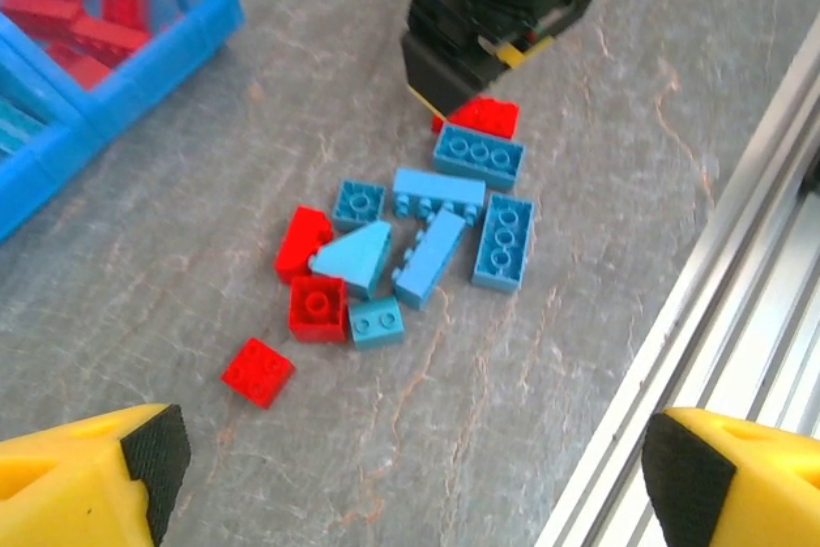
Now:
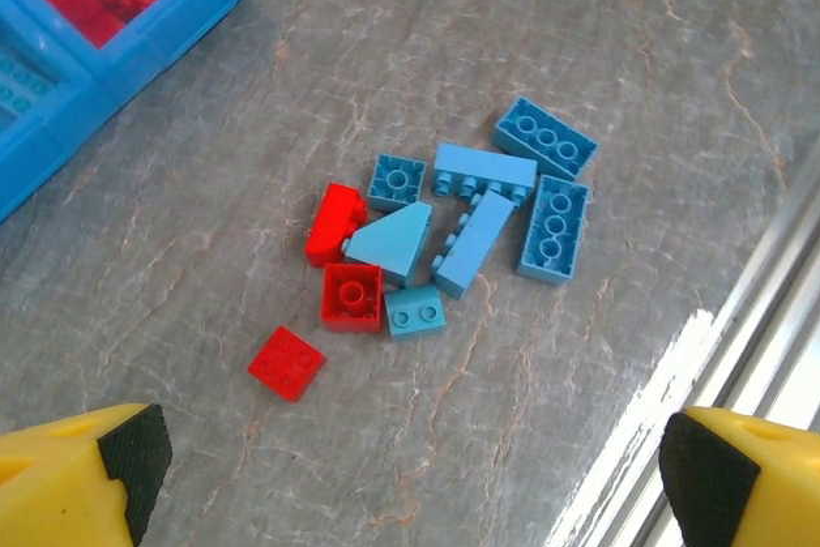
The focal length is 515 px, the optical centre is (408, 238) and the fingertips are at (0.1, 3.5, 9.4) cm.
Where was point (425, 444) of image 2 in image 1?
[388, 445]
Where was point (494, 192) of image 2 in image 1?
[447, 211]
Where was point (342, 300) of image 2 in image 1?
[308, 310]
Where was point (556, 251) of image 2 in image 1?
[506, 260]
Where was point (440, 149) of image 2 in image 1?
[398, 173]
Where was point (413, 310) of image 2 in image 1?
[374, 317]
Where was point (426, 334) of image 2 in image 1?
[388, 342]
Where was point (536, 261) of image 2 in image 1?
[487, 270]
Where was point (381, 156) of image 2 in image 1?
[346, 182]
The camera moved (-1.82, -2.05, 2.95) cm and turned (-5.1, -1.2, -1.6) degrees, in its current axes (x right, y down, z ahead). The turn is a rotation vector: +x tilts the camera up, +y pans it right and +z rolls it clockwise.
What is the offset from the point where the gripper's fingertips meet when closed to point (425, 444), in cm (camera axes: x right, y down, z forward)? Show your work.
Same point in image 1: (388, 445)
Lens distortion: small
With the camera's turn undone = (388, 445) rotated by (5.1, 1.2, 1.6) degrees = (394, 393)
Parallax in y = 393 − 444 = -51 px
Pixels from centre = 393 − 238 = 155 px
Depth = (focal length × move down − pixels from centre × move ahead) ÷ parallax = (515 × (-2.05) − 155 × 2.95) ÷ (-51) = (-1055.75 − 457.25) ÷ (-51) = -1513 ÷ (-51) = 29.7 cm
Right of the camera = (x − centre x) × depth ÷ focal length = (425 − 408) × 29.7 ÷ 515 = 1.0 cm
Down from the camera = (y − centre y) × depth ÷ focal length = (444 − 238) × 29.7 ÷ 515 = 11.9 cm
From the fingertips = (right, down, depth) − fingertips = (1.0, 11.9, 29.7) − (0.1, 3.5, 9.4) = (0.9, 8.4, 20.3) cm
Between the fingers? no
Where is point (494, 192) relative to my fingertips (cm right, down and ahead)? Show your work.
Same point in image 1: (447, 211)
Lens distortion: small
With the camera's turn undone = (447, 211) rotated by (5.1, 1.2, 1.6) degrees = (460, 166)
Parallax in x = 460 − 494 = -34 px
Pixels from centre = 460 − 408 = 52 px
Depth = (focal length × move right − pixels from centre × move ahead) ÷ parallax = (515 × (-1.82) − 52 × 2.95) ÷ (-34) = (-937.3 − 153.4) ÷ (-34) = -1090.7 ÷ (-34) = 32.1 cm
Right of the camera = (x − centre x) × depth ÷ focal length = (494 − 408) × 32.1 ÷ 515 = 5.4 cm
Down from the camera = (y − centre y) × depth ÷ focal length = (192 − 238) × 32.1 ÷ 515 = -2.9 cm
From the fingertips = (right, down, depth) − fingertips = (5.4, -2.9, 32.1) − (0.1, 3.5, 9.4) = (5.3, -6.4, 22.7) cm
Between the fingers? no
